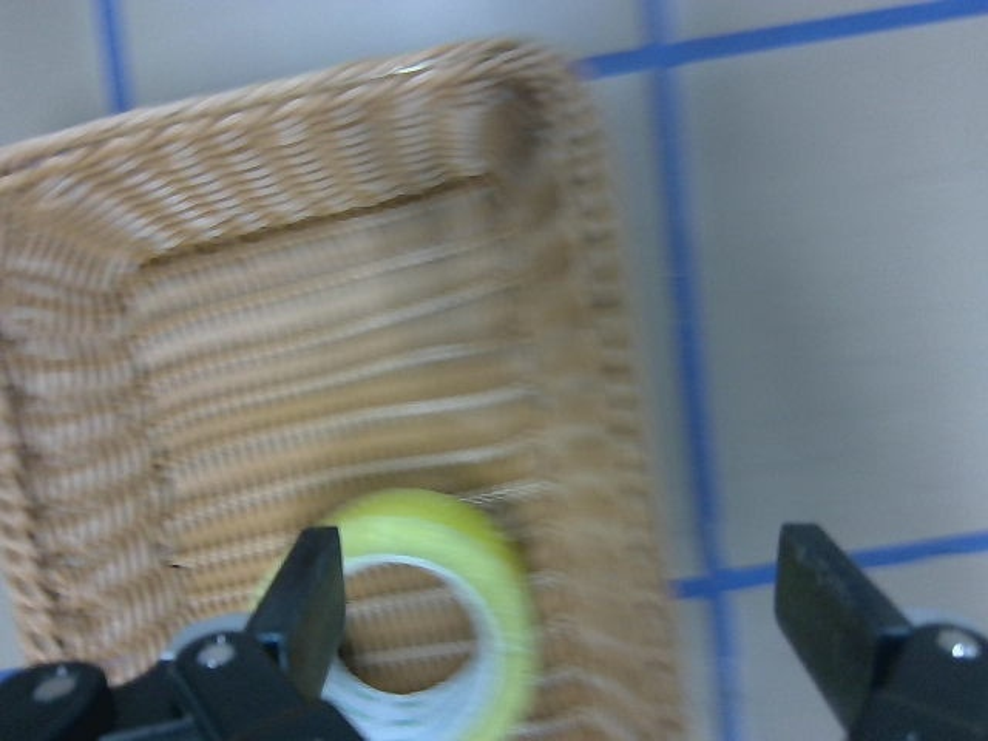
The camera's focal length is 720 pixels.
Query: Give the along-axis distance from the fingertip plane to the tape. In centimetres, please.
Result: The remaining forward travel before the fingers are even with the tape is 12.7 centimeters.
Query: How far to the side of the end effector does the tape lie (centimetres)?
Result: Measured sideways from the fingers, the position of the tape is 5.0 centimeters to the left.
